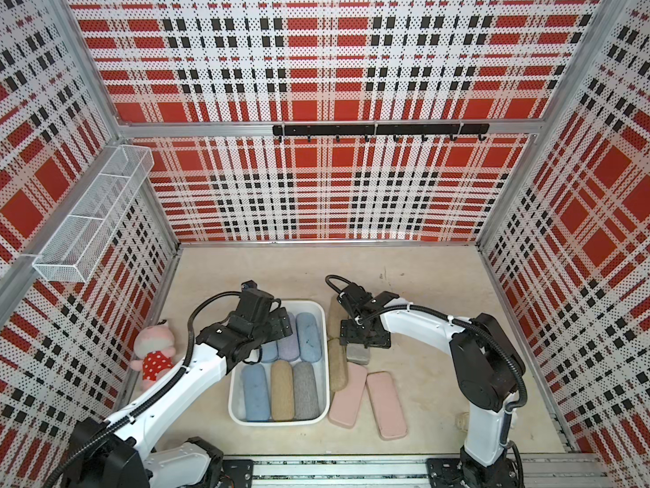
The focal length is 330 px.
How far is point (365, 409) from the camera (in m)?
0.851
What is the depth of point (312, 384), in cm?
86.3
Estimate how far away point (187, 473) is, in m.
0.583
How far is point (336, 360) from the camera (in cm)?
88.3
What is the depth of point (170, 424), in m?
0.473
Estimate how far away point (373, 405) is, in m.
0.834
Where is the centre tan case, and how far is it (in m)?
(282, 391), 0.844 m
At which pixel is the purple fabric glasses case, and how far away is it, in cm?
(288, 349), 92.2 cm
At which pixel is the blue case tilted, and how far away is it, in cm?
(269, 352), 91.8 cm
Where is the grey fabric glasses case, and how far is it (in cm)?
(306, 407), 81.8 cm
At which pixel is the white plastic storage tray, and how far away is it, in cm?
(321, 308), 96.6 cm
